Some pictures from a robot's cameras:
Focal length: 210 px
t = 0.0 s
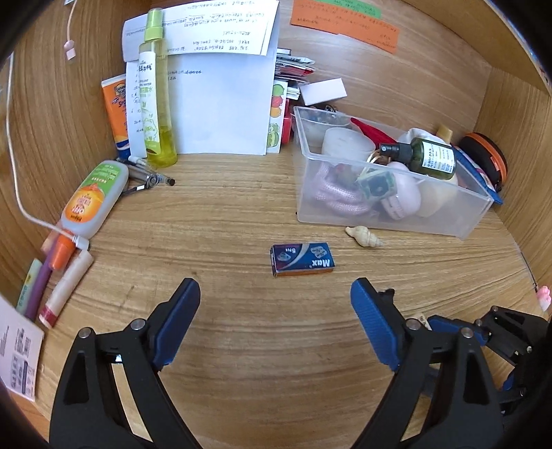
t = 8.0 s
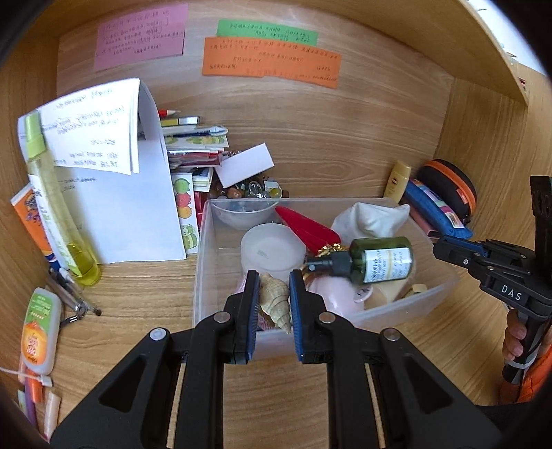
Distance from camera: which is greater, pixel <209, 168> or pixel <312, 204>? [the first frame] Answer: Pixel <209, 168>
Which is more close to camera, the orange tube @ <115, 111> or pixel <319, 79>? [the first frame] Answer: The orange tube @ <115, 111>
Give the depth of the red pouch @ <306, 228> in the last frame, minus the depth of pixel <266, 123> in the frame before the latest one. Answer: -0.058 metres
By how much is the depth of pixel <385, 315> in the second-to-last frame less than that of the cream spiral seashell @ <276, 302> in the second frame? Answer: 0.036 metres
